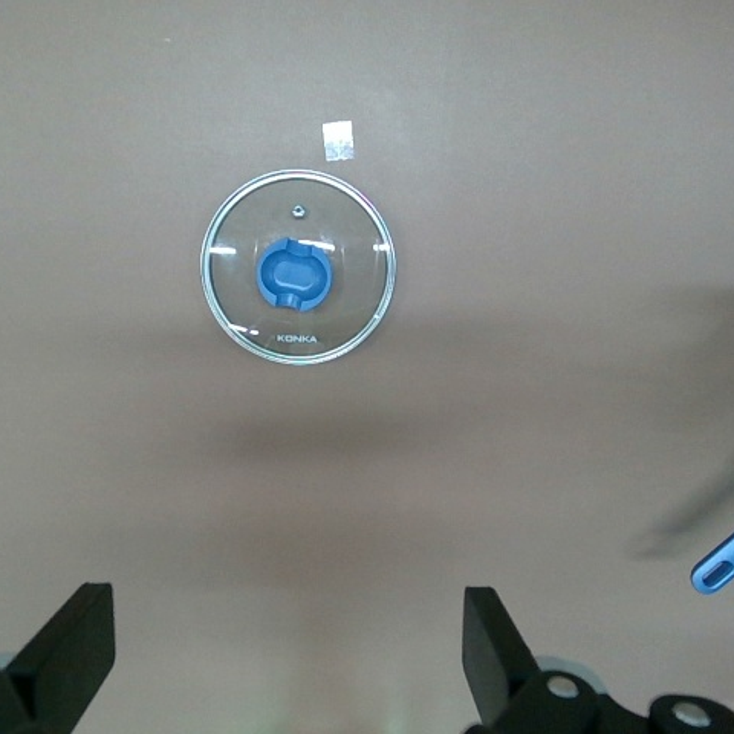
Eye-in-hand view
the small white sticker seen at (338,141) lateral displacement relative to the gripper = Right by 1.8 cm
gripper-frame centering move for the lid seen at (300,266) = Left by 1.3 cm, up by 12.1 cm
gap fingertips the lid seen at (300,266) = 35.2 cm
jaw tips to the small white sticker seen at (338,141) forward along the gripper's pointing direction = 35.6 cm
